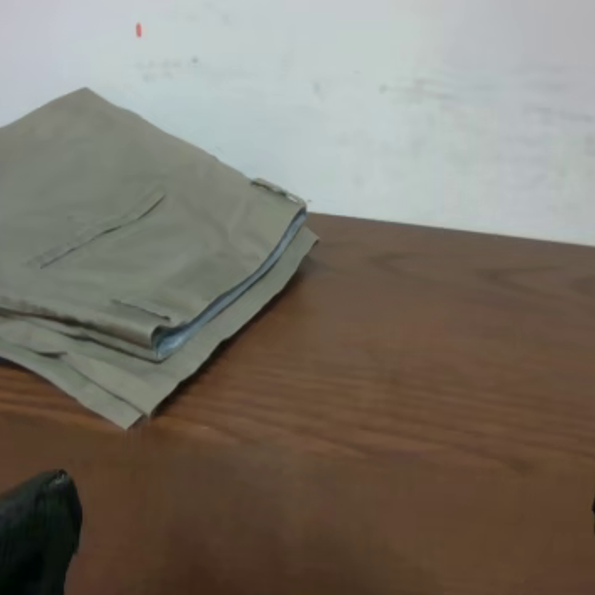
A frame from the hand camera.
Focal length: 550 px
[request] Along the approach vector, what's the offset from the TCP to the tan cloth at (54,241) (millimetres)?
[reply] 297 millimetres
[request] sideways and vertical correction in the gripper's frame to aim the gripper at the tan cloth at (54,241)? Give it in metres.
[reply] 0.204 metres to the left, 0.059 metres down
